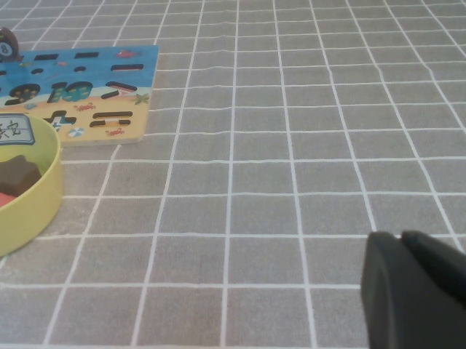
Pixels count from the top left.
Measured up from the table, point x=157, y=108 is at zero centimetres.
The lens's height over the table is twenty-two centimetres.
